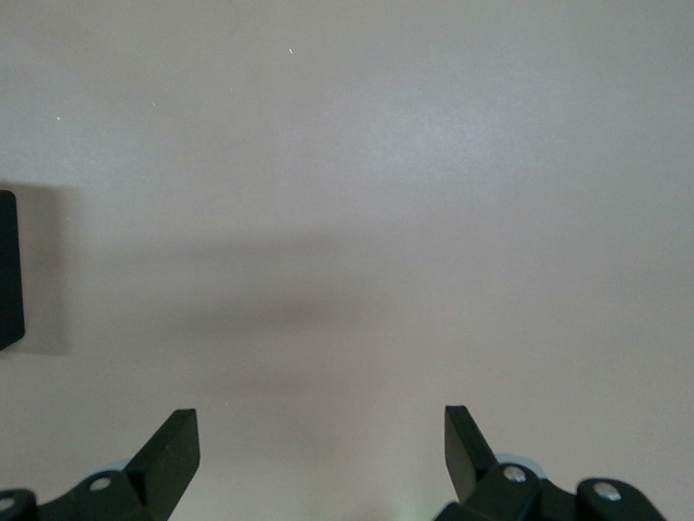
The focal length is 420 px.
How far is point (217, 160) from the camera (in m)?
0.57
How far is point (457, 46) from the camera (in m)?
0.54
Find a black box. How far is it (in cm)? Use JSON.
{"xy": [10, 272], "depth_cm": 58.5}
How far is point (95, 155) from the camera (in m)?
0.57
